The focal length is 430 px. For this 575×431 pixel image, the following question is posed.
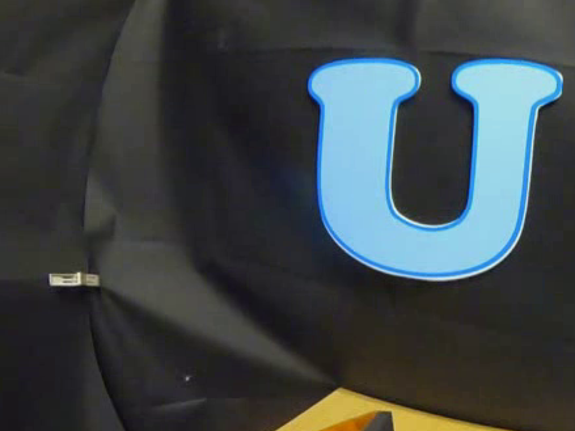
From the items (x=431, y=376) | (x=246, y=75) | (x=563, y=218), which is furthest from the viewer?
(x=246, y=75)

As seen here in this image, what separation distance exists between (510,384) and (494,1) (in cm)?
59.2

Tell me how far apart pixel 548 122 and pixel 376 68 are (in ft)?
0.765

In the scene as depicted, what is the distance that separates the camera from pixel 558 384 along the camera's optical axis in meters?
0.435

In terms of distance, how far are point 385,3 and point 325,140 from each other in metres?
0.230

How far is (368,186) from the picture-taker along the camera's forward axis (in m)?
0.535

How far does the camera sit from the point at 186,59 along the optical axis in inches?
31.12

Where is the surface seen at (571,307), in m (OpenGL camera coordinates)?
(0.328, -0.129, -0.400)

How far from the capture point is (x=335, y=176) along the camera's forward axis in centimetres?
56.6

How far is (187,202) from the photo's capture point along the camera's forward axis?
0.797m

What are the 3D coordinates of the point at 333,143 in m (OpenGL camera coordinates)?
(0.058, 0.109, -0.561)

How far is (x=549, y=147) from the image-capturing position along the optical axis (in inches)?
15.36

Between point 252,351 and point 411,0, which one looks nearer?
point 411,0

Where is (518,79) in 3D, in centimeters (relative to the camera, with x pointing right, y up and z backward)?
(24.3, 18.2, -39.7)

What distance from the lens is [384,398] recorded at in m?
0.660

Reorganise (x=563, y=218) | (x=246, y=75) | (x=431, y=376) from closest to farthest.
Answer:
(x=563, y=218), (x=431, y=376), (x=246, y=75)

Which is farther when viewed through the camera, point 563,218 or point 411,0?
point 411,0

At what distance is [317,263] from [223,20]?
0.526 m

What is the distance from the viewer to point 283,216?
2.118 ft

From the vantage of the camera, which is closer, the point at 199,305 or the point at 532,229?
the point at 532,229

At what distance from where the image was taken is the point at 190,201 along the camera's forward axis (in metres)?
0.793

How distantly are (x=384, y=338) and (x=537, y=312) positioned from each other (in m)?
0.239

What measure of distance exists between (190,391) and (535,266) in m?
0.706
